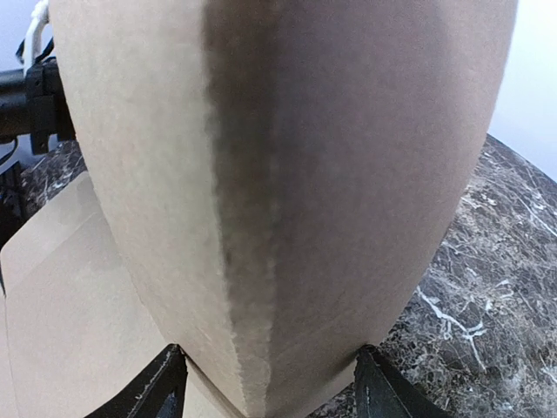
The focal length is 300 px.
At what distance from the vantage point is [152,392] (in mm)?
65

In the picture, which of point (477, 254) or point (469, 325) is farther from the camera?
point (477, 254)

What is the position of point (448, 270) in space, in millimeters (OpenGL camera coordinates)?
(207, -70, -300)

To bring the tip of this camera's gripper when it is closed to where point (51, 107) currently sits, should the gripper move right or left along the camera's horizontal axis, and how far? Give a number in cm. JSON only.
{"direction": "left", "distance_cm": 15.2}

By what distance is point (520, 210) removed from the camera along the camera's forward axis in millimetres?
339

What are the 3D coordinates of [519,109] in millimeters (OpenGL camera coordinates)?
(450, 182, -388)

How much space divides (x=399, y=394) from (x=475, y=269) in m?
0.32

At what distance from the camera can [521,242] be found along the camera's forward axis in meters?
0.31

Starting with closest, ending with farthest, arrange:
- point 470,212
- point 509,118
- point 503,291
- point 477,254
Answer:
point 503,291
point 477,254
point 470,212
point 509,118

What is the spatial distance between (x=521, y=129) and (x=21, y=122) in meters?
0.70

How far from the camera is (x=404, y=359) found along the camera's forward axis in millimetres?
249

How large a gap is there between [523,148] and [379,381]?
0.59 meters

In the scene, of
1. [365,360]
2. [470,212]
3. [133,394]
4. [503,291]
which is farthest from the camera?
[470,212]

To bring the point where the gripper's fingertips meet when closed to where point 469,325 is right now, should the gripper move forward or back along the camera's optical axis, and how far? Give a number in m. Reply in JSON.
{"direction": "forward", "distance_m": 0.165}

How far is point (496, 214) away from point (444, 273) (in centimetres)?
14.3

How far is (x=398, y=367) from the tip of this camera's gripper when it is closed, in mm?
220

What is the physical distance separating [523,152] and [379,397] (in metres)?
0.59

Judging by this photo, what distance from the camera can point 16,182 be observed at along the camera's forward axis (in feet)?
1.44

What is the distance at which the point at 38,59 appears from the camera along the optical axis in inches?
6.10

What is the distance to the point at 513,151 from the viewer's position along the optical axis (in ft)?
1.36

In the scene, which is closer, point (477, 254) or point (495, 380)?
point (495, 380)

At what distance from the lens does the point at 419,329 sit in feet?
0.87

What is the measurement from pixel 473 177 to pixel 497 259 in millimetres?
140

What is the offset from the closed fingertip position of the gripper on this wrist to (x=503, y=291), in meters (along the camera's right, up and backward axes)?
(0.280, -0.046, -0.181)

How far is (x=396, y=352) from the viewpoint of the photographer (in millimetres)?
254

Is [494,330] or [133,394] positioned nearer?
[133,394]

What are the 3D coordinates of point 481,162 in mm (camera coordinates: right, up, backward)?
(345, 77, -399)
